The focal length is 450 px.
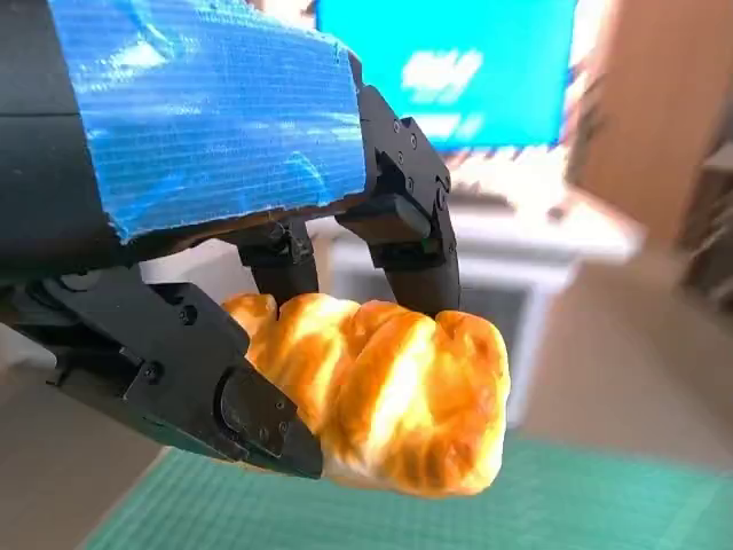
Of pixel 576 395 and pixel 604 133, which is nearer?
pixel 576 395

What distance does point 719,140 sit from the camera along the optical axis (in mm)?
2426

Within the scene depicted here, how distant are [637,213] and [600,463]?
2760 mm

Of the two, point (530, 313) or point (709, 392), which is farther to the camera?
point (709, 392)

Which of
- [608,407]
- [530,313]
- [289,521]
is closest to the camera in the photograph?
[289,521]

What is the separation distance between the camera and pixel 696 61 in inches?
92.32

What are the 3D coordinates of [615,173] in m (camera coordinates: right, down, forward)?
(1.451, -0.604, 2.582)

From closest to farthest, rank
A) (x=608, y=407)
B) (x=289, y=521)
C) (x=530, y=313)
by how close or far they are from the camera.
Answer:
(x=289, y=521), (x=530, y=313), (x=608, y=407)

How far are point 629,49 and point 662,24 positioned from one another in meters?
0.186

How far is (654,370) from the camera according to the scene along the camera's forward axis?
5.469 ft

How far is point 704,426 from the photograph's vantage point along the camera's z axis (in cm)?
138.7

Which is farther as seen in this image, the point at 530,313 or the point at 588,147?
the point at 588,147

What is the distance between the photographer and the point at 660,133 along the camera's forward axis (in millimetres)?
2469

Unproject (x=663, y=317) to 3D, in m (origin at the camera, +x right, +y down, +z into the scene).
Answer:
(1.421, 0.191, 2.119)

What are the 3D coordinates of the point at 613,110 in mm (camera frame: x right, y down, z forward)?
(1382, -931, 2479)

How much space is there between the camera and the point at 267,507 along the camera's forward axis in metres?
0.285

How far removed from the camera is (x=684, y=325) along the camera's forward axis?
2.053m

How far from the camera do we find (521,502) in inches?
11.89

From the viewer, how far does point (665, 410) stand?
144.5 cm

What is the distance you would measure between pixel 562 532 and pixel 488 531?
1.88 inches

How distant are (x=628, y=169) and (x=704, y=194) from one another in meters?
0.449

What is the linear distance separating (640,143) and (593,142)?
247 millimetres
